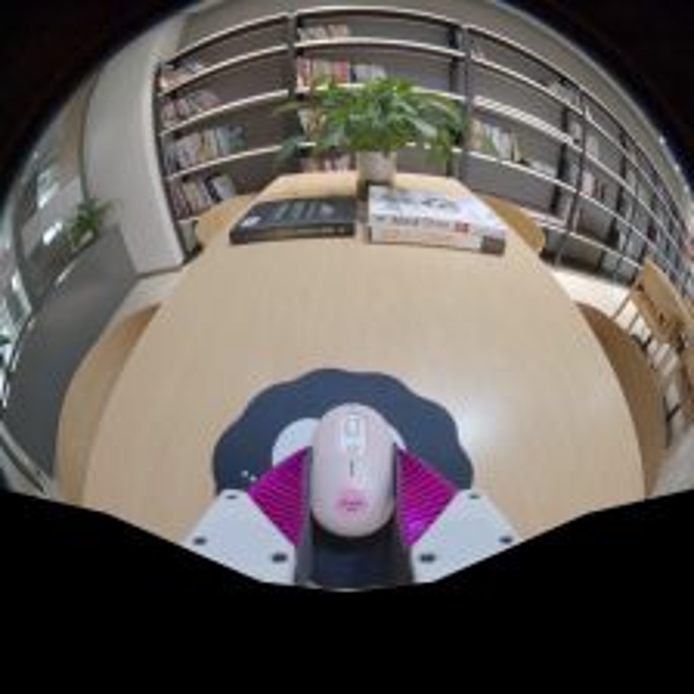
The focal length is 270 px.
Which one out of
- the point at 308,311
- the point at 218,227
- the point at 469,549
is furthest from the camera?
the point at 218,227

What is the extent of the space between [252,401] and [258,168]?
2160 mm

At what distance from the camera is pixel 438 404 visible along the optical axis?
0.769 ft

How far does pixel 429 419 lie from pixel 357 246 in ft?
1.065

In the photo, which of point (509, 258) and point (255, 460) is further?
point (509, 258)

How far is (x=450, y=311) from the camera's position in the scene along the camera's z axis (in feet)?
1.070

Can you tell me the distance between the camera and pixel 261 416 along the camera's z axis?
232 millimetres

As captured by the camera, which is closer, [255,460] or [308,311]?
[255,460]

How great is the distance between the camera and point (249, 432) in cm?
22.2

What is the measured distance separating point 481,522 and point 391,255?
1.335ft

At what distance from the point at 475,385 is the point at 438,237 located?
0.971 feet

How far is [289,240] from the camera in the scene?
1.538ft

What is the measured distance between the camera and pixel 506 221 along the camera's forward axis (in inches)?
29.75

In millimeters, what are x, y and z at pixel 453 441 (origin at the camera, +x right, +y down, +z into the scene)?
(91, 81, 209)

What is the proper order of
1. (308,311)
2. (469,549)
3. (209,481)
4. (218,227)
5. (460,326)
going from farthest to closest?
(218,227) > (308,311) > (460,326) > (209,481) > (469,549)

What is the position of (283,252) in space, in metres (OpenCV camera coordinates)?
(-0.110, -0.161, 0.438)

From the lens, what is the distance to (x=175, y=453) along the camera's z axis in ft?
0.671

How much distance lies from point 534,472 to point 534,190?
2568 mm

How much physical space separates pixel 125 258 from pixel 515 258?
281.4 cm

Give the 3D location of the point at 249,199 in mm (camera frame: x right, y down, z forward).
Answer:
(-362, -540, 848)

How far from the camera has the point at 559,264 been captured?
187.2cm

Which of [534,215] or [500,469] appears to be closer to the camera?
[500,469]

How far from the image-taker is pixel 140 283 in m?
1.977
